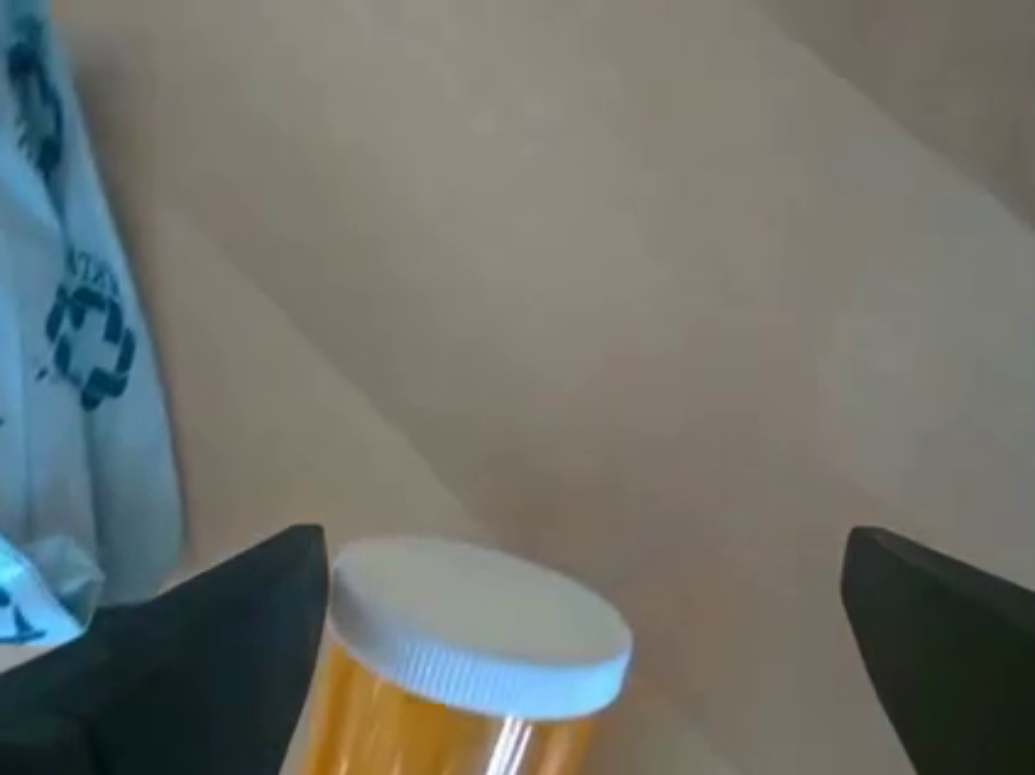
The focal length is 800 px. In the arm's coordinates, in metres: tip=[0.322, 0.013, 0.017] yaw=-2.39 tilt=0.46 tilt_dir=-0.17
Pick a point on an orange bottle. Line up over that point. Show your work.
Orange bottle: at (451, 710)
Where the gripper would land: (629, 549)
Error right in the image ≈ -0.016 m
Error up in the image ≈ -0.015 m
Image right, in the arm's axes = (cos(yaw), sin(yaw)) = (cos(-2.39), sin(-2.39)) = (-0.731, -0.683)
Image up, in the arm's axes = (-sin(yaw), cos(yaw)) = (0.683, -0.731)
Move = error right * image right + error up * image up = -0.016 * (-0.731, -0.683) + (-0.015) * (0.683, -0.731) = (0.001, 0.022) m
New position = tip + move = (0.322, 0.013) + (0.001, 0.022) = (0.323, 0.035) m
Length of the move = sqrt(0.001^2 + 0.022^2) = 0.022 m
Already lined up (within 0.02 m)? 0.022 >= 0.02, so no
